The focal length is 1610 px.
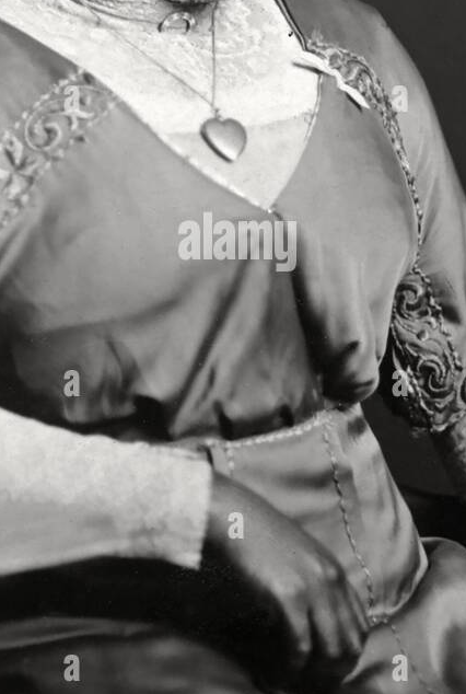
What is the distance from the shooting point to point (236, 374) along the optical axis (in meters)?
1.30

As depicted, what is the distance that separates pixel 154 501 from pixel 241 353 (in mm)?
149

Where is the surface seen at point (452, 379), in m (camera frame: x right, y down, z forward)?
(0.20, 0.03, 1.47)

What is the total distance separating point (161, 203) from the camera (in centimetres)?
130

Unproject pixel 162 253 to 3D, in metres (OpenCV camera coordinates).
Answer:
(-0.06, -0.08, 1.29)

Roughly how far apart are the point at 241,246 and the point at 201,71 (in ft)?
0.51

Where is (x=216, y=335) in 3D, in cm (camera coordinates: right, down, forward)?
(-1, -1, 130)

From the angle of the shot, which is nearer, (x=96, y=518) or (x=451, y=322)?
(x=96, y=518)

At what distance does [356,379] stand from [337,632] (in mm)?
228

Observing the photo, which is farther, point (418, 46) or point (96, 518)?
point (418, 46)

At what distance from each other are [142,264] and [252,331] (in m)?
0.10

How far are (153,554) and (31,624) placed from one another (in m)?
0.12

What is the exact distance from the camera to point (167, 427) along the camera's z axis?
50.4 inches

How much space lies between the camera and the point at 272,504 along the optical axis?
4.33 ft

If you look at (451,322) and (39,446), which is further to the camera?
(451,322)

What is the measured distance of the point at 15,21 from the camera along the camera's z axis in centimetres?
132

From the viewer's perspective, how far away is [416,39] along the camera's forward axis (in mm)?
1522

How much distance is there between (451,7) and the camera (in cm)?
154

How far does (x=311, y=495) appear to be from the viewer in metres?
1.34

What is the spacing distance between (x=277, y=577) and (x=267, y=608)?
0.08 ft

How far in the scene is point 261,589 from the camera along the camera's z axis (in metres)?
1.24
